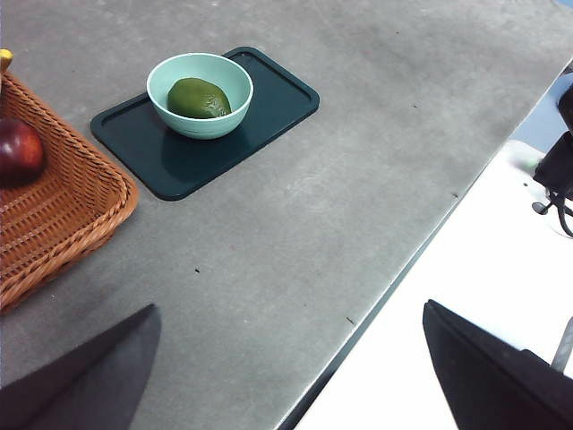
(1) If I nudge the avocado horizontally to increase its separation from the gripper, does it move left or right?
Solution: left
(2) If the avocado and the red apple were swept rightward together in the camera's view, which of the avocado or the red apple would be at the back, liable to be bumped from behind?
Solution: the red apple
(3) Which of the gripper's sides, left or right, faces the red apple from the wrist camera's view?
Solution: left
